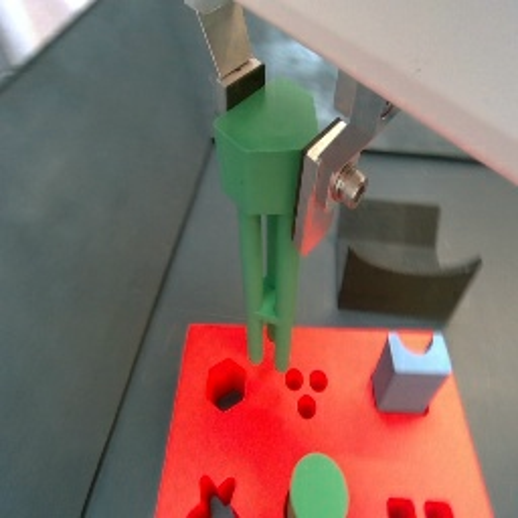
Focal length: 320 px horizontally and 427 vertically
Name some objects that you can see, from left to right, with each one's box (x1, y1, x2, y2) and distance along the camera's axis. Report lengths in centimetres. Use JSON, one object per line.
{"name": "red board with holes", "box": [156, 326, 494, 518], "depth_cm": 24.8}
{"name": "green cylinder", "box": [287, 453, 350, 518], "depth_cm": 18.0}
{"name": "dark gray curved block", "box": [338, 200, 482, 322], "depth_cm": 38.3}
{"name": "light blue notched block", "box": [372, 332, 451, 413], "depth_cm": 21.8}

